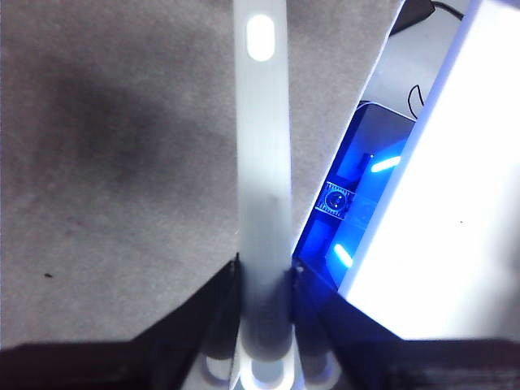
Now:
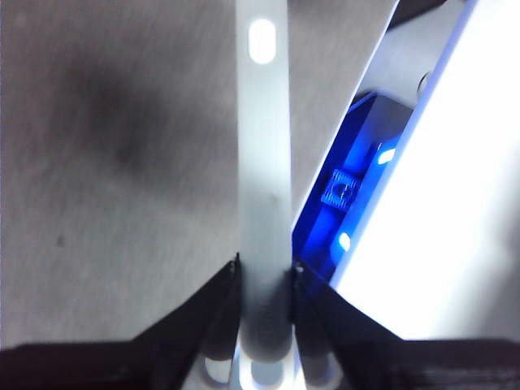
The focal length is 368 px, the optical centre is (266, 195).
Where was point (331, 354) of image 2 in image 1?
on the gripper
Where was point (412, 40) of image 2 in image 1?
[402, 50]
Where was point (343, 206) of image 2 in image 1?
[338, 214]
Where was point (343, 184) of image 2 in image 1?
[337, 193]
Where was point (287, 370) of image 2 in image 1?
moved
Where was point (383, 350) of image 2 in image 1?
on the gripper
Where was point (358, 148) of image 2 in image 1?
[351, 157]
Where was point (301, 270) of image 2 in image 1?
on the gripper
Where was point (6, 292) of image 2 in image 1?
out of view
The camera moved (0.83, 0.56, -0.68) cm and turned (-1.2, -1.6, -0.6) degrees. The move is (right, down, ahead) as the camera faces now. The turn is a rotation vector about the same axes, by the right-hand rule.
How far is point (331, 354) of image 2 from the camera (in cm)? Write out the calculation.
Match in image 1: it moves with the camera, so can't triangulate
Depth by eye ≈ 8.1 cm
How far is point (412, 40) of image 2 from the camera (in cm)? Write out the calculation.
Match in image 1: (402, 50)
Lens distortion: small
With the camera's turn undone = (402, 50) rotated by (1.2, 1.6, 0.6) degrees = (417, 41)
Shift in x = 417 - 412 = 5 px, too small to triangulate
Depth by eye ≈ 103.0 cm
